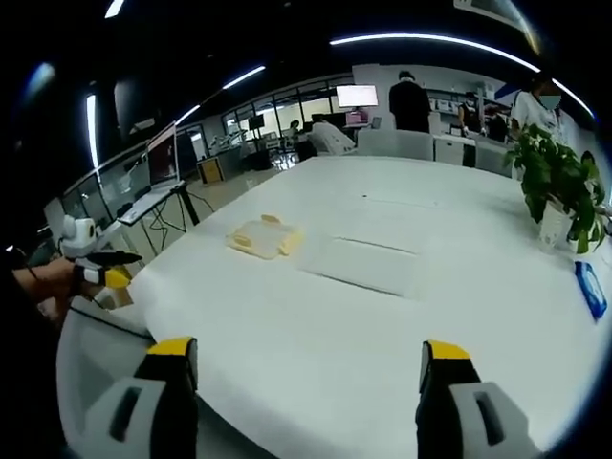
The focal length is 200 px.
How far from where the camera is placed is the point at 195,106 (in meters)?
3.975

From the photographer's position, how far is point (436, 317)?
0.720ft

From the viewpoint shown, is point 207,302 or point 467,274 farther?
point 207,302

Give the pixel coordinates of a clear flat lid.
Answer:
[366, 265]

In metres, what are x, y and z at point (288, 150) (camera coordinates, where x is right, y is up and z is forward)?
(-0.498, 2.494, 4.807)

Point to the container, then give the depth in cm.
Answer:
(263, 238), 45.4 cm

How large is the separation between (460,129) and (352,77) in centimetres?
283.1

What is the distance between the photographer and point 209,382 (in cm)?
19.5

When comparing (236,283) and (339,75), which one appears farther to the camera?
(339,75)

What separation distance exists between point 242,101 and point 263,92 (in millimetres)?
719

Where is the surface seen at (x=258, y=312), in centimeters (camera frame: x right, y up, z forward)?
(-7.4, -9.9, 29.0)

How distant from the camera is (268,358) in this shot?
224mm

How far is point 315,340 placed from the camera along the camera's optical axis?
236 millimetres

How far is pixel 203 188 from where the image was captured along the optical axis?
449.4 cm

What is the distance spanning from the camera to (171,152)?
569mm

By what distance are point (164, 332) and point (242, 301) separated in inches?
6.46

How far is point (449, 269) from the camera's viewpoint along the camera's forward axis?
0.281 meters

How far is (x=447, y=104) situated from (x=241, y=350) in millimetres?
4953

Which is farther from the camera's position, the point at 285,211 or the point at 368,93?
the point at 368,93
